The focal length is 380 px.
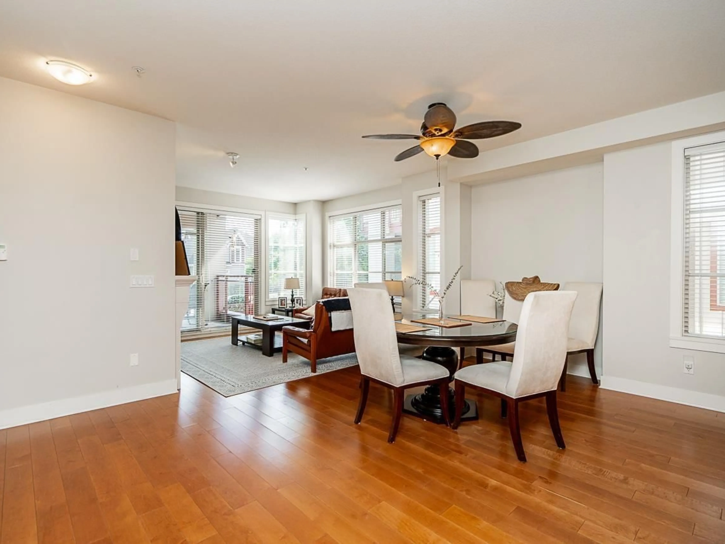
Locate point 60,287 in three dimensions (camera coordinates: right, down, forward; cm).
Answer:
(-247, 13, 306)

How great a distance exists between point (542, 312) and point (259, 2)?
2427 mm

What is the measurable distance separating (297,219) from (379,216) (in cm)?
206

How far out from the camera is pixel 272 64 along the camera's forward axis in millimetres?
2641

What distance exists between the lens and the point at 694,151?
3.50 metres

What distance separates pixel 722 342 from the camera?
3.34 metres

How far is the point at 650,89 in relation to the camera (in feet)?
10.1

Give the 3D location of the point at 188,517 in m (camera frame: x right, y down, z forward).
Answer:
(-0.85, 1.19, 1.84)

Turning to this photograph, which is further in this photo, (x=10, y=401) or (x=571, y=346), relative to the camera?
(x=571, y=346)

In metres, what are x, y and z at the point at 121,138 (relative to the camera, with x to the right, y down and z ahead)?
(-2.15, -1.18, 3.34)

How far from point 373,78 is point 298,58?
59 cm

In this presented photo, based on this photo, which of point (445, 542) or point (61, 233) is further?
point (61, 233)

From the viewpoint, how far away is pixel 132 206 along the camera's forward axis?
3423mm

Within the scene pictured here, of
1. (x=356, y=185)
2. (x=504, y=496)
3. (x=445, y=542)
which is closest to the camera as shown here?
(x=445, y=542)

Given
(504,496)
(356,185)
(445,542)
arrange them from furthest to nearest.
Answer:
(356,185)
(504,496)
(445,542)

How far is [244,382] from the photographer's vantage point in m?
4.00

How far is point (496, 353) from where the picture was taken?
405cm

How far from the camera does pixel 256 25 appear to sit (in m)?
2.22

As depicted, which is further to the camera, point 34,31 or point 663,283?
point 663,283

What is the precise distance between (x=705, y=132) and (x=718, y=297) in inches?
56.4

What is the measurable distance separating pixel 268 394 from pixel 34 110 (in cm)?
305

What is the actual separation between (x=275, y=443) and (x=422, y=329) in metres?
1.35

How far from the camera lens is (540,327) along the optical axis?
247 cm
